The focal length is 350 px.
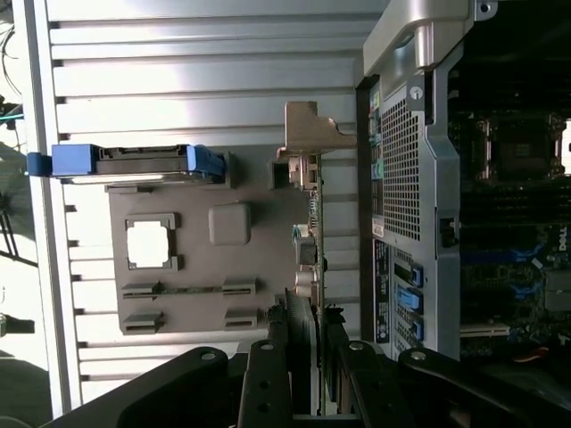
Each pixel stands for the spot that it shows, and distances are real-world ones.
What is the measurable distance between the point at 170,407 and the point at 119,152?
19.7cm

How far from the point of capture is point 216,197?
0.391 metres

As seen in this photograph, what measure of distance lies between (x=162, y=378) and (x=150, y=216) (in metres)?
0.315

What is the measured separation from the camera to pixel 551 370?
37.1 centimetres

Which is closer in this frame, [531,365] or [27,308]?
[531,365]

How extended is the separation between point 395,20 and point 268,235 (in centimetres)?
23.9

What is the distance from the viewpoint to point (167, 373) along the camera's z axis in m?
0.091

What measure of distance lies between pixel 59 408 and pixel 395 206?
45.1cm

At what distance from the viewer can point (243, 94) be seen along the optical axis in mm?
388

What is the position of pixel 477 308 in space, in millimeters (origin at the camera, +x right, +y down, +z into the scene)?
(218, 102, 392)

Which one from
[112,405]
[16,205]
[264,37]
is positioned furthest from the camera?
[16,205]

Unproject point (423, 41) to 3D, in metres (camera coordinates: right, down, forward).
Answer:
(0.092, -0.117, 0.231)

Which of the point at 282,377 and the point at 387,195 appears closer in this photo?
the point at 282,377

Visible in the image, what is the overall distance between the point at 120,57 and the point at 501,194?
17.54 inches

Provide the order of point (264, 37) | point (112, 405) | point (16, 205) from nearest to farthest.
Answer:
point (112, 405), point (264, 37), point (16, 205)

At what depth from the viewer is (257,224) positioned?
0.395 metres

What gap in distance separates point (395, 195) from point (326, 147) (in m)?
0.205

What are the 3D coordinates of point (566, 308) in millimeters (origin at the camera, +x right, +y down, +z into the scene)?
(316, 102, 390)

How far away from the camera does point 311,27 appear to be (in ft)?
1.251

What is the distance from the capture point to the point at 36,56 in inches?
15.29

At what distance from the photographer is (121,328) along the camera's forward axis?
377 mm

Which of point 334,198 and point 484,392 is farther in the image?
point 334,198

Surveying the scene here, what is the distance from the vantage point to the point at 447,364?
0.097 meters
